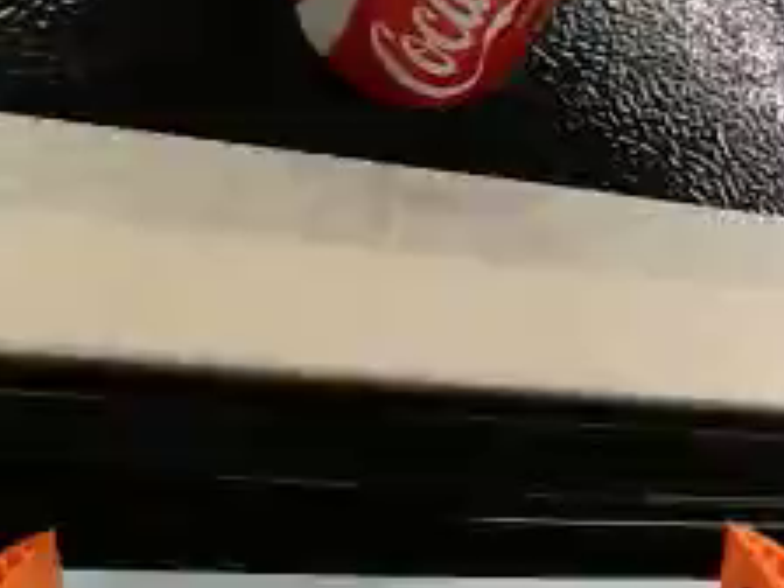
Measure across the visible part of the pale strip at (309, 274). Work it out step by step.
True size ~ 4.8 cm
Edges: (300, 376), (321, 160)
Size in the image = sqrt((321 - 300)**2 + (376 - 160)**2) = 217 px
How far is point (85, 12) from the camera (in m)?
0.180
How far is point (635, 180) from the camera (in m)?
0.205
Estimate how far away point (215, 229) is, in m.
0.176
